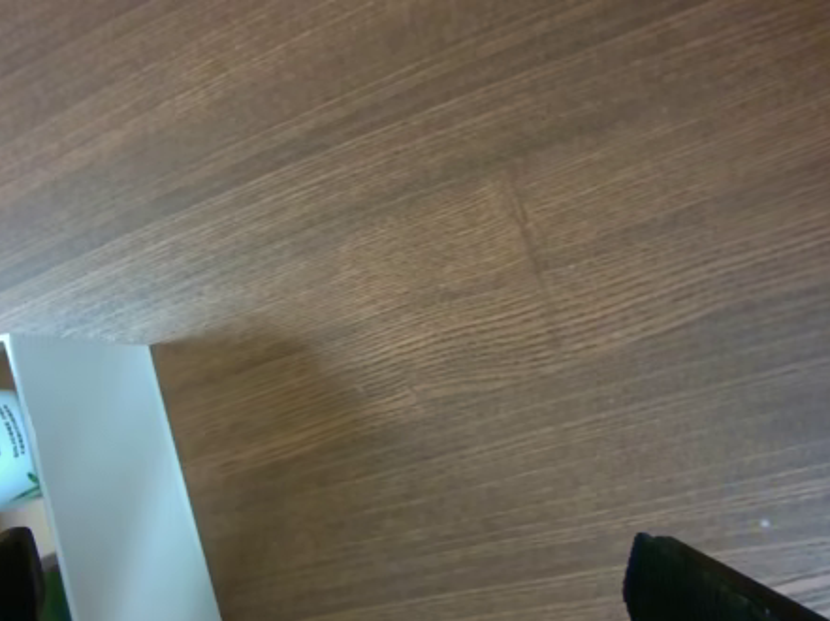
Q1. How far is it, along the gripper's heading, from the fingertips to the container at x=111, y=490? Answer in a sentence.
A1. For the fingertips to be even with the container at x=111, y=490, the arm must advance 0.156 meters.

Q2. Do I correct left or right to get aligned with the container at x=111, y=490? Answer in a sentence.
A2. Aligning the TCP with the container at x=111, y=490 requires a shift to the left.

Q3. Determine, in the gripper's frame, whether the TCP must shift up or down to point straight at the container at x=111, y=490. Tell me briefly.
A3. Move the gripper down.

